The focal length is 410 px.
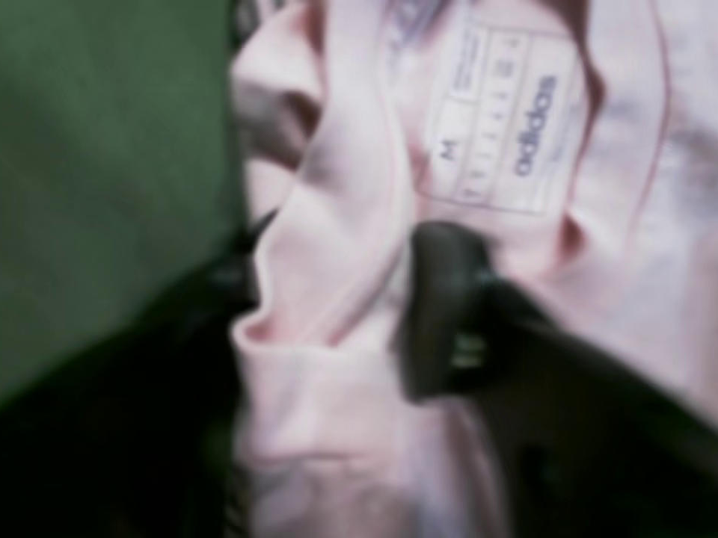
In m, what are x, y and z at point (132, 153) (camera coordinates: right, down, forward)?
(-0.050, -0.026, 0.089)

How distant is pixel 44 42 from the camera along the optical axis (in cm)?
7.9

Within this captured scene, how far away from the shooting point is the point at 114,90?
8.6cm

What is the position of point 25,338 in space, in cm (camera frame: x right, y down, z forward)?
(-7.1, 1.5, 8.3)

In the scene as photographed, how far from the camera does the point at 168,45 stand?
9.0cm

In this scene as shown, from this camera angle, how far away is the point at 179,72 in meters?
0.09

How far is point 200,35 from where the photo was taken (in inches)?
3.62

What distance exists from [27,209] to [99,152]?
0.061ft

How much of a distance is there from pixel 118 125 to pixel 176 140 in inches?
0.47

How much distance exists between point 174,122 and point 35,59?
28 mm

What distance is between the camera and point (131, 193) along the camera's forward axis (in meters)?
0.09

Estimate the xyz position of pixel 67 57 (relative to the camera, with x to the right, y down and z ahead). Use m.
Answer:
(-0.060, -0.044, 0.081)

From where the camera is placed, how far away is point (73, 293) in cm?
8.6

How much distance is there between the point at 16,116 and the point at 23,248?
2.7cm

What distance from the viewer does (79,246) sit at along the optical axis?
0.283 feet

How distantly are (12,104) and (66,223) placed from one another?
0.03 m

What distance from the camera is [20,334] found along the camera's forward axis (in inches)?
3.27

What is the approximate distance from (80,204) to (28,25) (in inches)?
1.41
